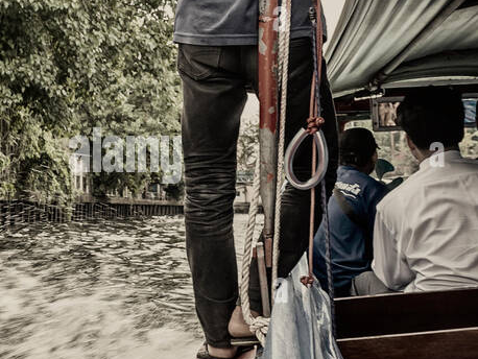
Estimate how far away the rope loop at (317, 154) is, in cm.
195.0
